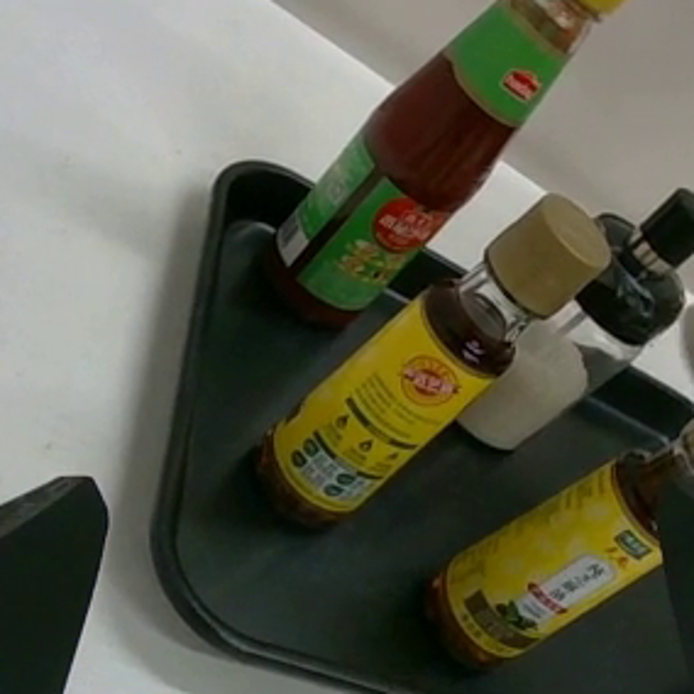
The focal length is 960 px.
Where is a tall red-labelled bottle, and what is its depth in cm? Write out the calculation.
Position in the image: (433, 140)
Edges: (403, 84), (492, 168)
Apparent size = √((492 − 403)² + (168 − 84)²) = 122 px
Physical size ≈ 4.7 cm
Distance = focal length × physical size ÷ apparent size = 960 × 4.7 ÷ 122 = 37.0 cm
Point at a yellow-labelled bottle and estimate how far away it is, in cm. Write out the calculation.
Position in the image: (575, 551)
Edges: (584, 478), (644, 573)
Apparent size = √((644 − 584)² + (573 − 478)²) = 112 px
Physical size ≈ 3.7 cm
Distance = focal length × physical size ÷ apparent size = 960 × 3.7 ÷ 112 = 31.7 cm
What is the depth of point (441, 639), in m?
0.362
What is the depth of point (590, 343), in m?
0.412
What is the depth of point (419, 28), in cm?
62.3
